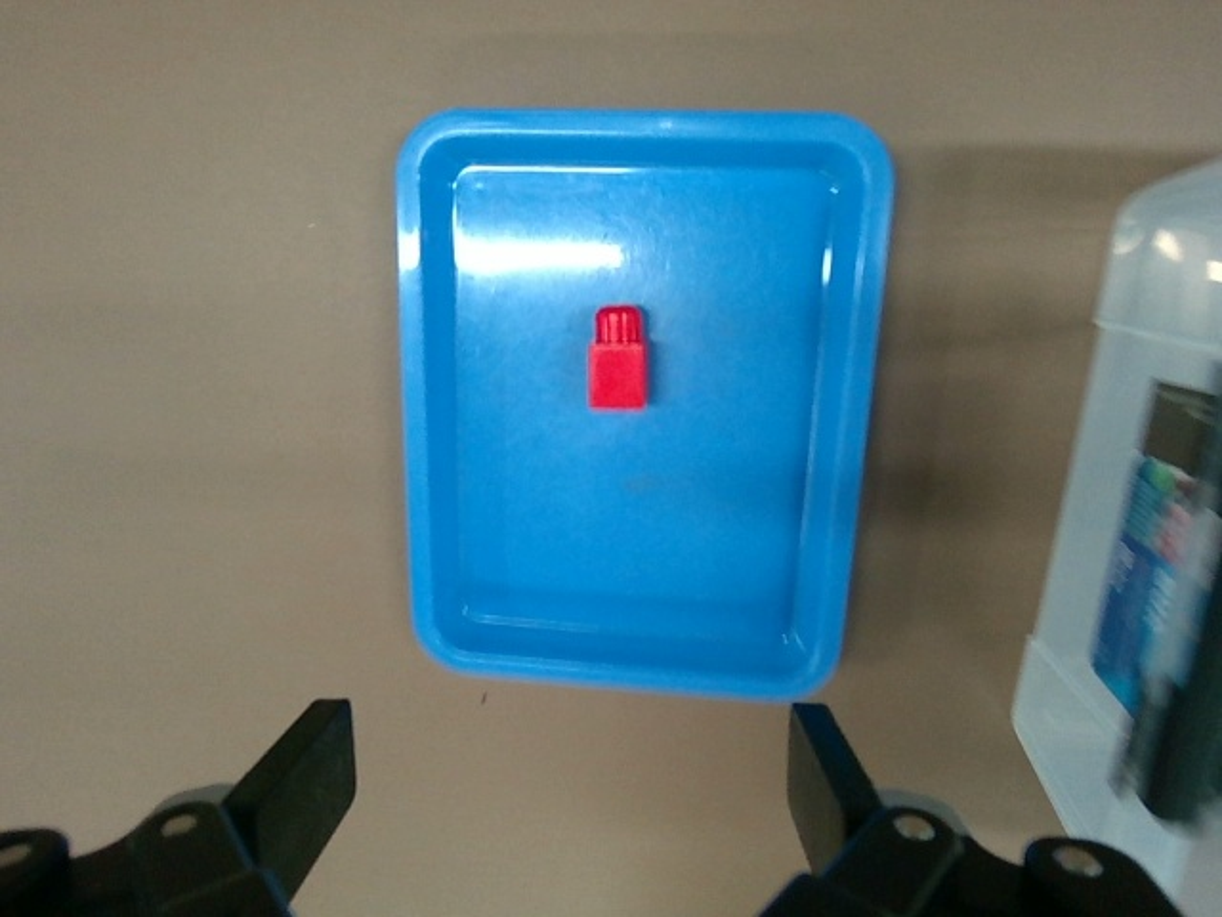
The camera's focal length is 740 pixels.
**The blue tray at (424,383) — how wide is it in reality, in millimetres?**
around 262 millimetres

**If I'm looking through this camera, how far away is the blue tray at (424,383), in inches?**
around 16.7 inches

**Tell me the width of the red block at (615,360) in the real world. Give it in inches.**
around 1.3 inches

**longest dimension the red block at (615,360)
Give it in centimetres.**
around 5.7 centimetres

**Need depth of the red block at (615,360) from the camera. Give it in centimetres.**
around 40.8 centimetres

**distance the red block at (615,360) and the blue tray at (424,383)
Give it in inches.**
around 4.4 inches

